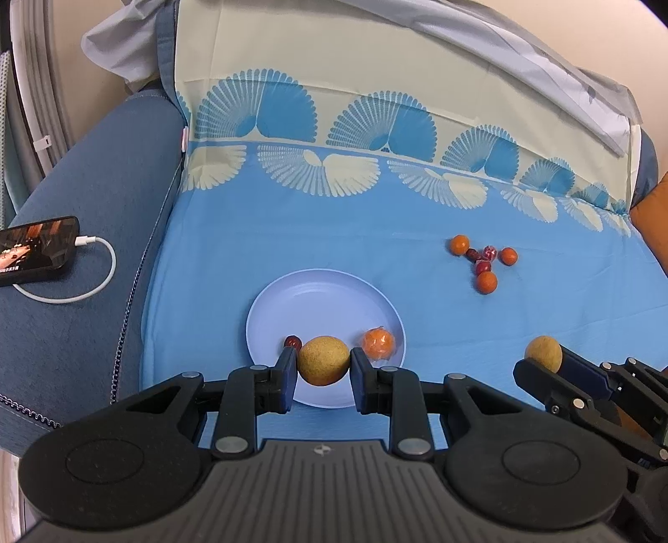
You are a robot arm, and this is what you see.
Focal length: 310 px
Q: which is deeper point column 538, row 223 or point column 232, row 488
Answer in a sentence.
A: Of point column 538, row 223 and point column 232, row 488, the one sitting further away is point column 538, row 223.
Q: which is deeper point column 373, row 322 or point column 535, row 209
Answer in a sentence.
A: Of point column 373, row 322 and point column 535, row 209, the one sitting further away is point column 535, row 209.
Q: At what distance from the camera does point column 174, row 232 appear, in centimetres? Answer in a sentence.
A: From where the picture was taken, point column 174, row 232 is about 46.4 centimetres away.
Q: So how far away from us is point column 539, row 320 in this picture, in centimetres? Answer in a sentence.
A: The distance between the lens and point column 539, row 320 is 47.0 centimetres.
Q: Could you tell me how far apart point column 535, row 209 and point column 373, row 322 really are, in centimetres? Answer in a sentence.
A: The distance from point column 535, row 209 to point column 373, row 322 is 66.8 centimetres.
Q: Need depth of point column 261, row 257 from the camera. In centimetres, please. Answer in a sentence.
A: The estimated depth of point column 261, row 257 from the camera is 47.7 centimetres.
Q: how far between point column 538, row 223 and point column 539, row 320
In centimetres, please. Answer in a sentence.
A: Measured point to point, point column 538, row 223 and point column 539, row 320 are 35.8 centimetres apart.
